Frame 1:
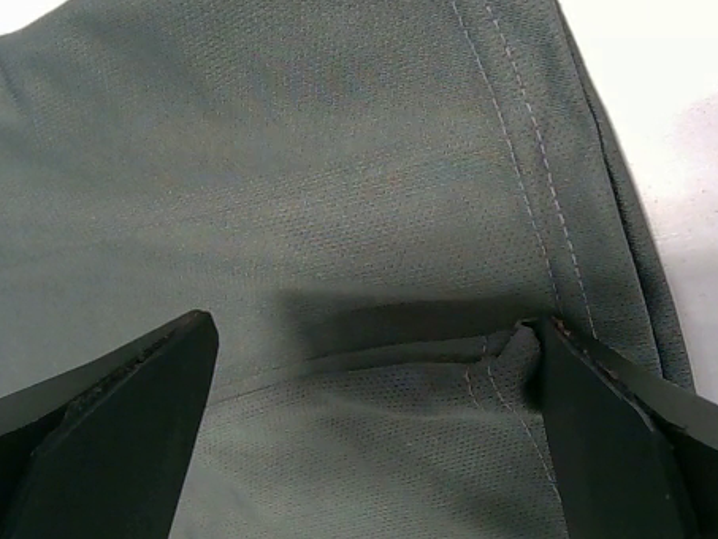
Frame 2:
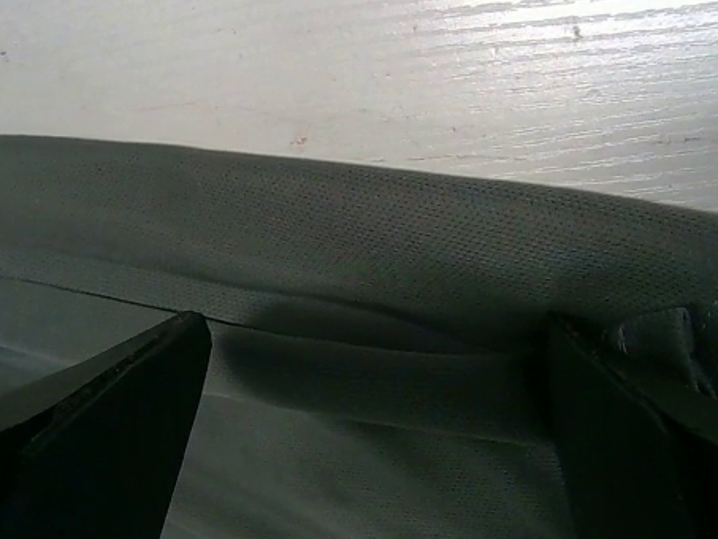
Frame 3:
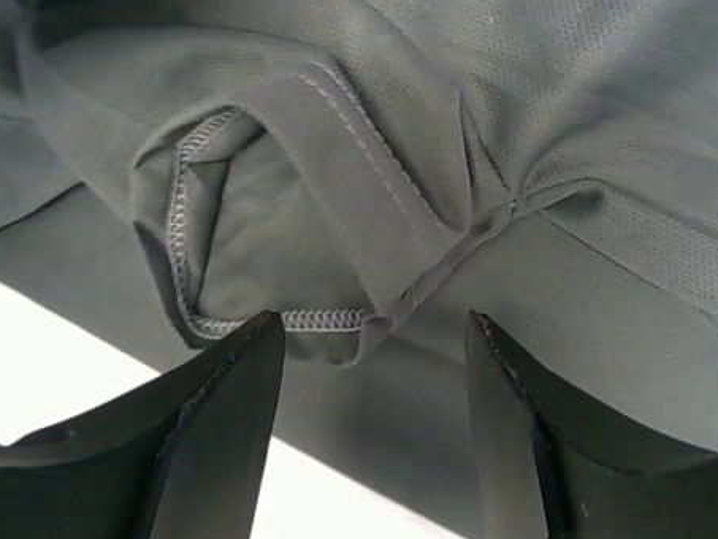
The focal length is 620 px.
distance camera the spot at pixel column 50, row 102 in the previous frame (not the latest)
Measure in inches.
8.7 inches
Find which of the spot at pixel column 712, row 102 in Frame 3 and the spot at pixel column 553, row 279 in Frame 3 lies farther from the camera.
the spot at pixel column 553, row 279 in Frame 3
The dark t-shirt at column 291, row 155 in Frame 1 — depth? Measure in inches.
6.1 inches
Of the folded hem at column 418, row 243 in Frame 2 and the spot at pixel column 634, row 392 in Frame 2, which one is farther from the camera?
the folded hem at column 418, row 243 in Frame 2
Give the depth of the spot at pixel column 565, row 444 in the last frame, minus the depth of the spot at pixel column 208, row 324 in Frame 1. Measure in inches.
-3.0 inches
